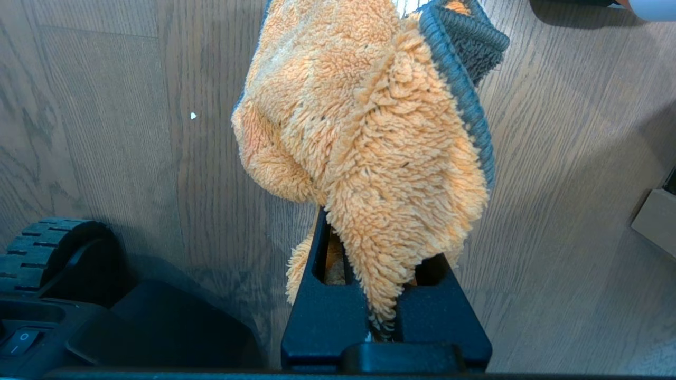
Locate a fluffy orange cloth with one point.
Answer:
[369,121]

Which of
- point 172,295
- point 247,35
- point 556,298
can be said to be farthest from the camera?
point 556,298

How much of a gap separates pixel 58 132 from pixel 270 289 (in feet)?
1.112

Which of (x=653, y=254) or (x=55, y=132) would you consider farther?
(x=653, y=254)

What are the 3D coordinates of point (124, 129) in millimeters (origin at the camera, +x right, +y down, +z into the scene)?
(-255, -75, 409)

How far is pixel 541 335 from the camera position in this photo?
1.809 feet

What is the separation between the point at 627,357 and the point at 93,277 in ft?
2.767

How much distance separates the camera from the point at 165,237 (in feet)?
1.545

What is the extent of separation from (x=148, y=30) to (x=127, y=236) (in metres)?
0.275

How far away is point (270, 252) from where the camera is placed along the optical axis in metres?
0.476

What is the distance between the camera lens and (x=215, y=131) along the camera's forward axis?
1.337 ft

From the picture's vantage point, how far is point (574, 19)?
1.169ft

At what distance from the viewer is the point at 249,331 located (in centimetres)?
53.4

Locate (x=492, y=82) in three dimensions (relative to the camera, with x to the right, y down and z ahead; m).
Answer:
(0.180, -0.125, 0.382)

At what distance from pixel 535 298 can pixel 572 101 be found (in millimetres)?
304

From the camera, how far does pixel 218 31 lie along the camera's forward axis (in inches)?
14.27

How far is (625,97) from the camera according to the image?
0.390 metres

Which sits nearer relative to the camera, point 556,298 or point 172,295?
point 172,295
